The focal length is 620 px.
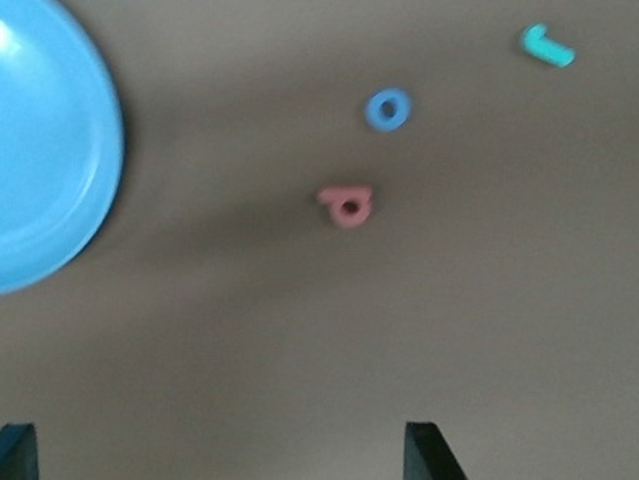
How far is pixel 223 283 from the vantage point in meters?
0.407

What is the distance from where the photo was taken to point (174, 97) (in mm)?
358

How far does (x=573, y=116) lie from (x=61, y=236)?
1.068 feet

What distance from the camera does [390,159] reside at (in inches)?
15.44

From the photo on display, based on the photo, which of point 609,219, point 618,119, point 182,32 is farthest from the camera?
point 609,219

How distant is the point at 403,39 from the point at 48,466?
382 mm

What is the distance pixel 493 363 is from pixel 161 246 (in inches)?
9.78

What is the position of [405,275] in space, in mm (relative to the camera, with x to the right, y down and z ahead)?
(56, 23, 424)

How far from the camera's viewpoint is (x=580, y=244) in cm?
43.4

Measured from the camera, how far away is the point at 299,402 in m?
0.450

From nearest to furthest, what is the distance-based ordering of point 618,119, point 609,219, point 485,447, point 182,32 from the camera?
point 182,32, point 618,119, point 609,219, point 485,447

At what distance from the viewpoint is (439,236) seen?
41.7cm

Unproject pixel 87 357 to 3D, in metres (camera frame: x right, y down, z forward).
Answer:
(-0.157, 0.080, 0.414)

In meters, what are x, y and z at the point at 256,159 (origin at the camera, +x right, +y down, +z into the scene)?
(-0.039, -0.050, 0.379)

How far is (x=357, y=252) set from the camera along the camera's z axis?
413mm

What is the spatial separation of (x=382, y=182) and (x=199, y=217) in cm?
11.8

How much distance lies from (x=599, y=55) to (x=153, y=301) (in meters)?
0.319

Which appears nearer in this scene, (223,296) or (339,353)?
(223,296)

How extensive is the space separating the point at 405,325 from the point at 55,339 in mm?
237

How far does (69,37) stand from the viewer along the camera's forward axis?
317 mm

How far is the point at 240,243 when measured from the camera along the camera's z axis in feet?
1.308

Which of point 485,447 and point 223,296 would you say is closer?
point 223,296
